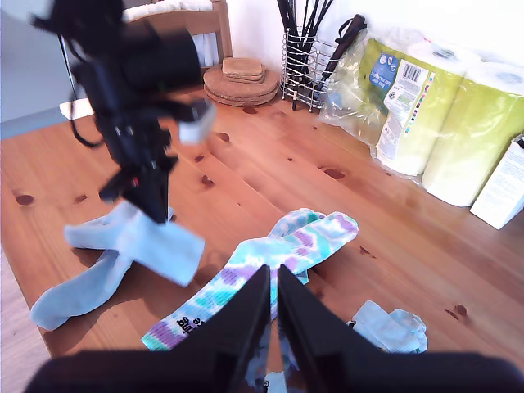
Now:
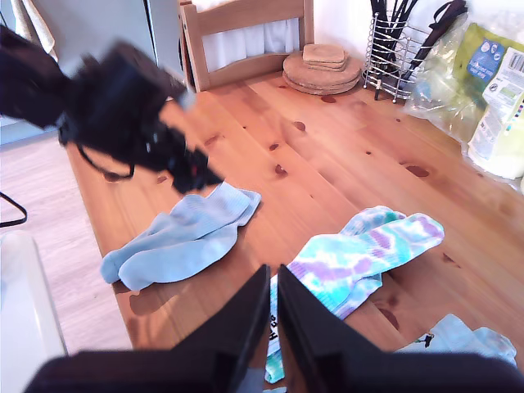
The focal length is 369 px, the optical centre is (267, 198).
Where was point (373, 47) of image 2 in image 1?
[287, 60]
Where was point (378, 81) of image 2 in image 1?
[295, 92]
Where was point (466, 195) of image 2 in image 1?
[377, 192]
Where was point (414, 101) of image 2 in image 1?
[327, 110]
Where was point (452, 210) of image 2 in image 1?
[366, 206]
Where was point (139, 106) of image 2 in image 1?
moved
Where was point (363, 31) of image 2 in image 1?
[277, 45]
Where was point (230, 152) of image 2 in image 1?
hidden
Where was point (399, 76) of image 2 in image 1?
[313, 87]
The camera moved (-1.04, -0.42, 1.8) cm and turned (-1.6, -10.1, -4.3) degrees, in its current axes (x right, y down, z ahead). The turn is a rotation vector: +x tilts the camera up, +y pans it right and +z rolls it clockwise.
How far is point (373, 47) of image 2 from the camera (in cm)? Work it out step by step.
In image 1: (287, 60)
Lens distortion: small
With the camera's turn undone = (287, 60) rotated by (1.6, 10.1, 4.3) degrees = (365, 48)
Disparity in x = 365 - 373 = -8 px, too small to triangulate
Estimated depth ~ 81.8 cm
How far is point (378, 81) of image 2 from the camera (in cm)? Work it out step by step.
In image 1: (295, 92)
Lens distortion: small
With the camera's turn undone = (295, 92) rotated by (1.6, 10.1, 4.3) degrees = (371, 82)
Disparity in x = 371 - 378 = -7 px, too small to triangulate
Estimated depth ~ 83.5 cm
